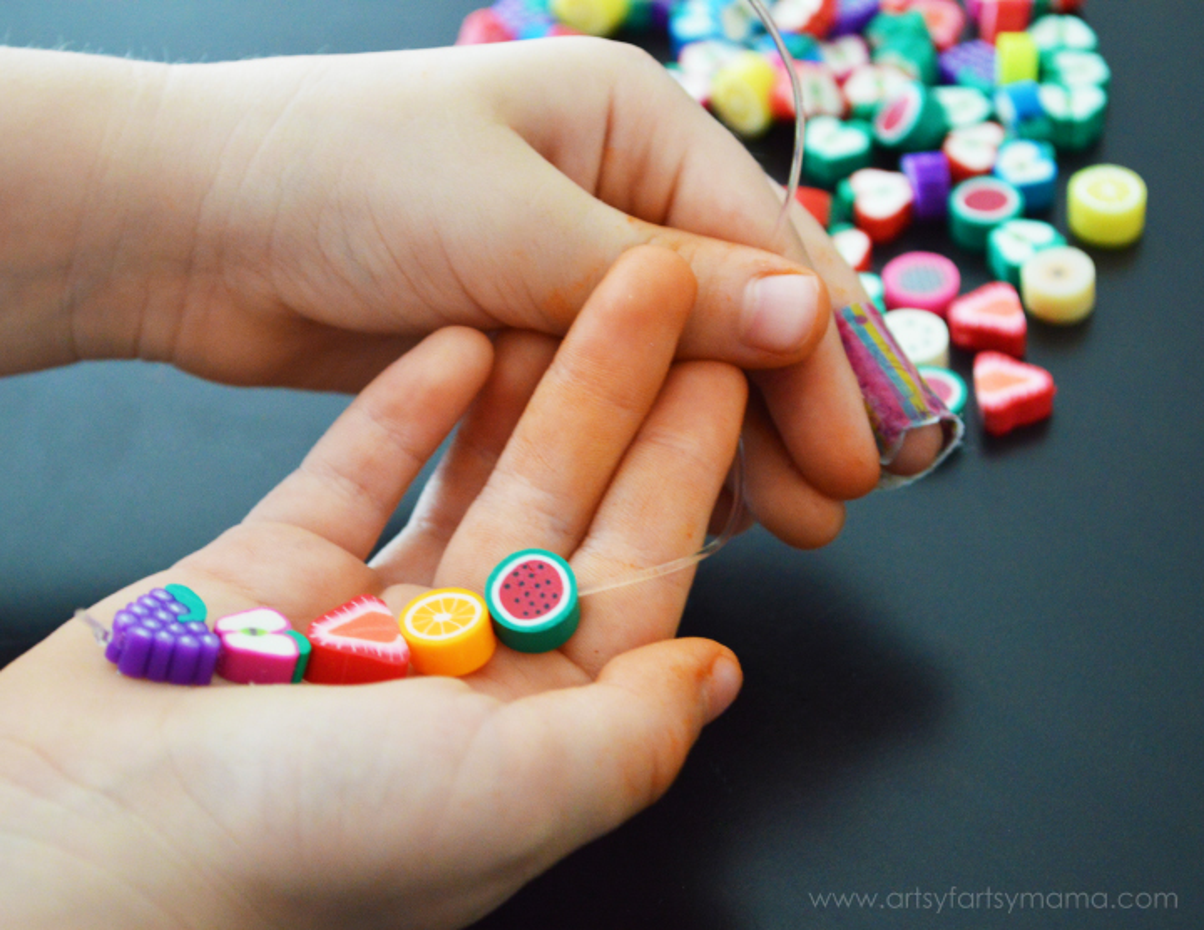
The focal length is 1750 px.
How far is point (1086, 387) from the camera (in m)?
0.226
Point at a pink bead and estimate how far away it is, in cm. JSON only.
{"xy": [256, 648], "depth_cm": 17.0}
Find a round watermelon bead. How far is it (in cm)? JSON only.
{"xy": [534, 601], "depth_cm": 18.1}
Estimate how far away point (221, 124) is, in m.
0.211
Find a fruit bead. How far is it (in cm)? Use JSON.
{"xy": [164, 638], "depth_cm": 16.5}
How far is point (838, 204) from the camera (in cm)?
26.0
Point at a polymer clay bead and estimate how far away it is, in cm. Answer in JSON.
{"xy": [357, 644], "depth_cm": 17.4}
